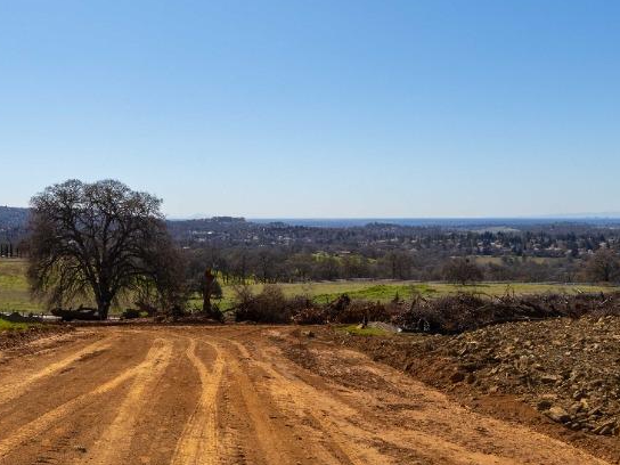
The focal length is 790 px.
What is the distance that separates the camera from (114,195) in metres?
41.8

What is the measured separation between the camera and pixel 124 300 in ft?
158

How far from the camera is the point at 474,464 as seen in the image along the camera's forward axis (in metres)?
11.1

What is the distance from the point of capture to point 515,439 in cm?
1291

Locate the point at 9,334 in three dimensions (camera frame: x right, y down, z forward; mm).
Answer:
(-9800, 3339, 24268)

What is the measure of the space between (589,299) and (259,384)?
900 inches

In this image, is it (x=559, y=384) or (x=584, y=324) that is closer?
(x=559, y=384)

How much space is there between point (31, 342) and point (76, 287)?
20429mm

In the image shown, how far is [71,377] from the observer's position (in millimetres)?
16048

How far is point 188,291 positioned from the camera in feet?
142

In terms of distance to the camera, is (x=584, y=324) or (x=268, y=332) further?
(x=268, y=332)

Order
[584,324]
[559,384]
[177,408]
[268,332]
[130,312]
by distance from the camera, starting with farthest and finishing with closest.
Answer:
[130,312] > [268,332] > [584,324] > [559,384] > [177,408]

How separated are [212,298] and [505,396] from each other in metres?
32.7

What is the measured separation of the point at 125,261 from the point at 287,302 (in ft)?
30.2

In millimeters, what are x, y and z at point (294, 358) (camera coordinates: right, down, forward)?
(-509, 3531, 21546)

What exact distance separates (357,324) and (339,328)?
2358mm

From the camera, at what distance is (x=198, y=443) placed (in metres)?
11.1

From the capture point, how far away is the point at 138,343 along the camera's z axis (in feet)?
78.3

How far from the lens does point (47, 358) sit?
61.6ft

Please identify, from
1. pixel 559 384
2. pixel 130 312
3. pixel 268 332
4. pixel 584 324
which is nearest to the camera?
pixel 559 384

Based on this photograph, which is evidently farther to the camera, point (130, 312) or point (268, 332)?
point (130, 312)

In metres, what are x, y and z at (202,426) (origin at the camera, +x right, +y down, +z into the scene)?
(-1.76, 3.15, 12.29)

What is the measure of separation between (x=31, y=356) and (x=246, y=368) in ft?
18.1
